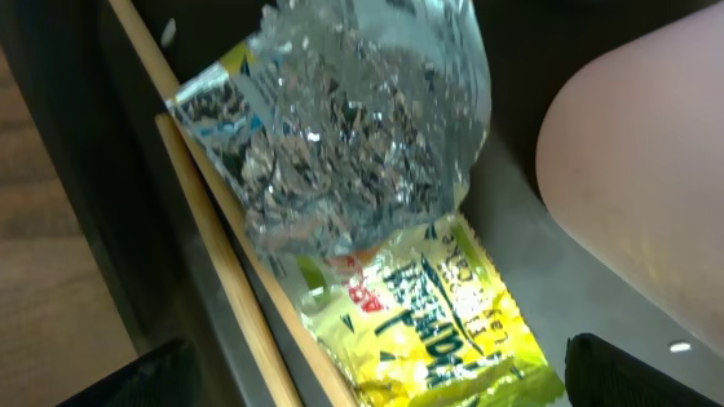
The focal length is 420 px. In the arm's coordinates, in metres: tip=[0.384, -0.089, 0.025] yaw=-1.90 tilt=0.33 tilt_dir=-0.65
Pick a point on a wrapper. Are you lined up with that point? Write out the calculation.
Wrapper: pixel (410, 312)
Spot straight below the gripper: (371, 319)
Offset right in the image: about 0.011 m
Offset up in the image: about 0.002 m
Image right, in the arm's axes = (cos(yaw), sin(yaw)) = (cos(-1.90), sin(-1.90)) = (-0.323, -0.946)
Image up, in the arm's axes = (-sin(yaw), cos(yaw)) = (0.946, -0.323)
Move = offset right * image right + offset up * image up = 0.011 * (-0.323, -0.946) + 0.002 * (0.946, -0.323) = (-0.002, -0.011) m
Goal = tip + move = (0.384, -0.089) + (-0.002, -0.011) = (0.382, -0.100) m
Length of the move = sqrt((-0.002)^2 + (-0.011)^2) = 0.011 m
Lined up (within 0.02 m)? 0.011 < 0.02, so yes
